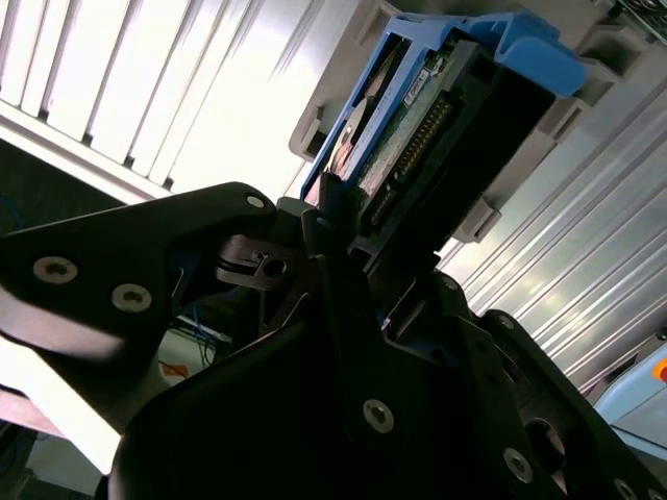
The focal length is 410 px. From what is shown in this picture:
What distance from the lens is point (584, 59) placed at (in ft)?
1.03

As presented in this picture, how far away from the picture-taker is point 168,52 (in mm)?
338

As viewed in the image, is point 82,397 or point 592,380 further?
point 592,380

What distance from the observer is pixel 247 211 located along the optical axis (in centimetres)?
10.6

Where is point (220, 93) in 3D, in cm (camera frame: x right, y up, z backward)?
(-9.6, 13.3, -35.3)

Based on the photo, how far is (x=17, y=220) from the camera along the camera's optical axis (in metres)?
1.31

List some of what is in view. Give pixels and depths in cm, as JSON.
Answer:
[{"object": "disk", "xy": [438, 103], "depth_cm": 11.0}]

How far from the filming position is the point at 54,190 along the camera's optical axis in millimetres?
1264

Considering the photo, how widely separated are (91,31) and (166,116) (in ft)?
0.27

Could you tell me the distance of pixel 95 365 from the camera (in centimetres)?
6.8

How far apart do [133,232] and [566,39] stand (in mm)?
366

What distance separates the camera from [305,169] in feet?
1.27

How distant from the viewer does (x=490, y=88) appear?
105mm

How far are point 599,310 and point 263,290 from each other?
1.576 feet

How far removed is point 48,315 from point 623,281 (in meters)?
0.53

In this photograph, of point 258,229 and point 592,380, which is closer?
point 258,229

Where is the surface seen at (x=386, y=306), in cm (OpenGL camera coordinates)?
(1.7, -1.9, -13.3)
